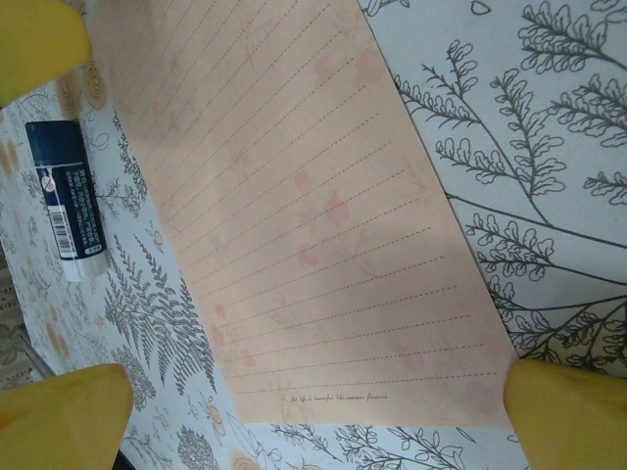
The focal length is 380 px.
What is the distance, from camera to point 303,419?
0.504 ft

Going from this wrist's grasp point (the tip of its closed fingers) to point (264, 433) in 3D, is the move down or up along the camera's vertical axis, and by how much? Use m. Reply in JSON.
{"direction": "down", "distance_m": 0.057}

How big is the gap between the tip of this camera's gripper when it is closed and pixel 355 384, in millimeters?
40

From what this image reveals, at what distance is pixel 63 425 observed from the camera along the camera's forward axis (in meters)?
0.069

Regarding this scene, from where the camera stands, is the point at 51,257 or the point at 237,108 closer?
the point at 237,108

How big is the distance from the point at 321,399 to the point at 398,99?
0.355 ft

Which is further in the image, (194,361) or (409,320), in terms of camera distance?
(194,361)

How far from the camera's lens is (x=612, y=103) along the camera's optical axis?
0.068 metres

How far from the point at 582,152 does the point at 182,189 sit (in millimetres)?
147

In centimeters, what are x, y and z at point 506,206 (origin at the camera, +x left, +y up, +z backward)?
(-4.2, 0.6, -8.4)

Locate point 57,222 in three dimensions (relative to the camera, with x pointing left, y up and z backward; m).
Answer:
(0.156, 0.007, -0.228)

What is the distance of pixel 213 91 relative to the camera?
139mm

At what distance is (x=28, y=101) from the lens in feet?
0.915

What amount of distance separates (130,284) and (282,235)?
0.151 m

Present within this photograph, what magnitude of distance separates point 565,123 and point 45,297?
484 millimetres

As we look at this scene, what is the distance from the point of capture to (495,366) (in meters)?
0.095

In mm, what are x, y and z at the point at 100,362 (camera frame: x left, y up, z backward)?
(188, -112, -330)

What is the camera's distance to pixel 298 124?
0.117 metres

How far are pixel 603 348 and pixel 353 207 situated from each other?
0.067 meters

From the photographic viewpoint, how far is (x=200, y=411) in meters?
0.218

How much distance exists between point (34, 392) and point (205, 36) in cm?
11.9

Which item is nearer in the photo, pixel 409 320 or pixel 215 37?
pixel 409 320

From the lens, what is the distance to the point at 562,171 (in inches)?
2.96

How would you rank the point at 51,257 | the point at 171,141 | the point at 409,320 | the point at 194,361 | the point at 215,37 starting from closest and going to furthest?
1. the point at 409,320
2. the point at 215,37
3. the point at 171,141
4. the point at 194,361
5. the point at 51,257

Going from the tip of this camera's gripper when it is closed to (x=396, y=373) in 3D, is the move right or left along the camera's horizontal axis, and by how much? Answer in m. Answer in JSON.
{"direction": "right", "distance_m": 0.023}

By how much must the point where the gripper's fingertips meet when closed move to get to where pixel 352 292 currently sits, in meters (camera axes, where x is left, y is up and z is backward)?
(-0.010, 0.018, -0.026)

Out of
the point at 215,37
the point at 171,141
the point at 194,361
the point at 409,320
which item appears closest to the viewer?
the point at 409,320
